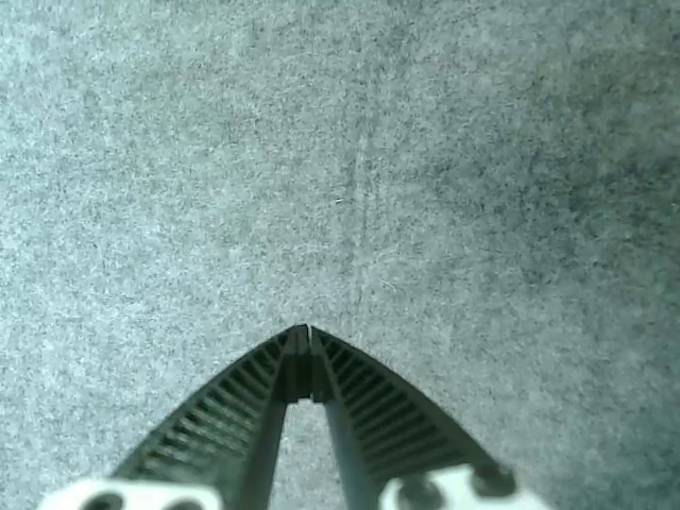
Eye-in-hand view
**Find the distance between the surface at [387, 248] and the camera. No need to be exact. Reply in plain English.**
About 23 cm from the camera.

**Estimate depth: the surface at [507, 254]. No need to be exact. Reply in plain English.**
Looks like 22 cm.

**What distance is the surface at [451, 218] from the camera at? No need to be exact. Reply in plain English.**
That's 22 cm.

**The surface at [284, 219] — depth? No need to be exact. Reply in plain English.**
Roughly 24 cm from the viewpoint.

